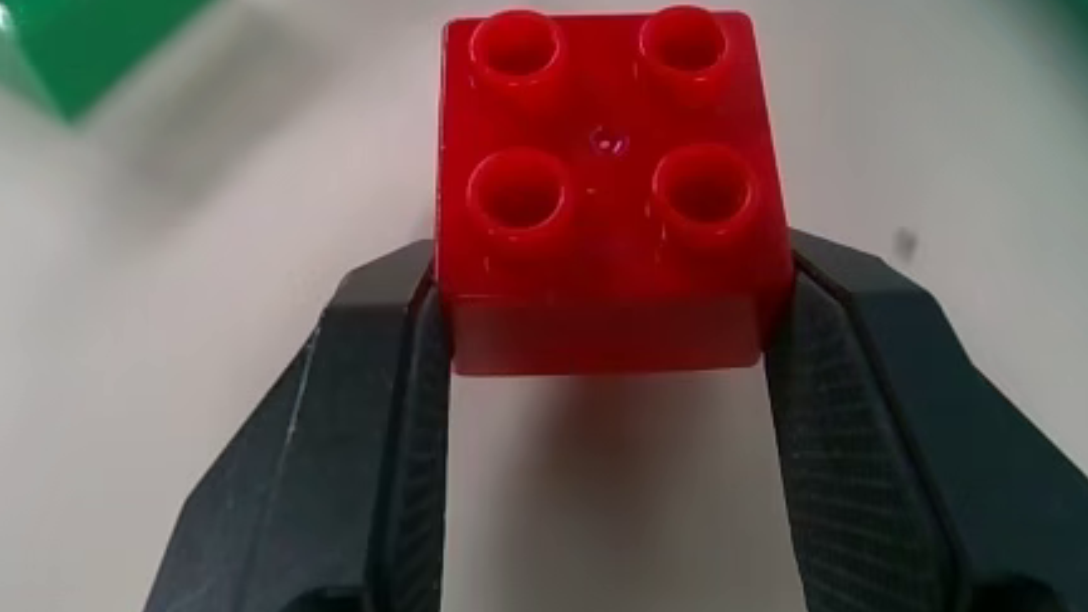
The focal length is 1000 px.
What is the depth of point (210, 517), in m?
0.063
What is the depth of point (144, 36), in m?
0.135
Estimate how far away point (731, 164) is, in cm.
8.7
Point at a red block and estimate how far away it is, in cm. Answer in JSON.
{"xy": [610, 222], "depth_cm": 8.7}
